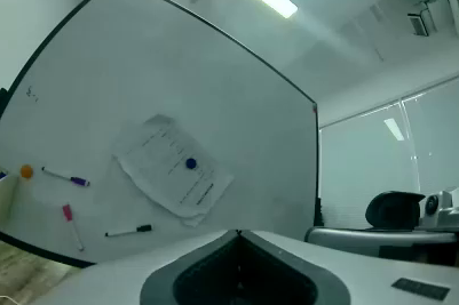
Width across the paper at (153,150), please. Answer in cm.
Just about 21 centimeters.
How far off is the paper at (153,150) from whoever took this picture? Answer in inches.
The camera is 18 inches from the paper at (153,150).
